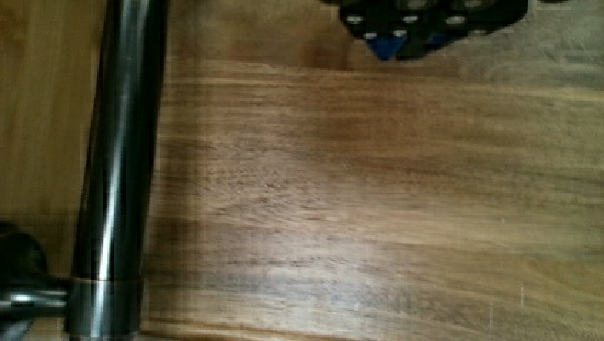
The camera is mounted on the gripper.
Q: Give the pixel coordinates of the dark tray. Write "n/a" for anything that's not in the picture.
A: n/a
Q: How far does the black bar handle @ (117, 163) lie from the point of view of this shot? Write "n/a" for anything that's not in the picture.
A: about 16.3 cm
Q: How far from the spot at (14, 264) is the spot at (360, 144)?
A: about 15.8 cm
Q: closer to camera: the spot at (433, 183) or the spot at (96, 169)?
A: the spot at (96, 169)
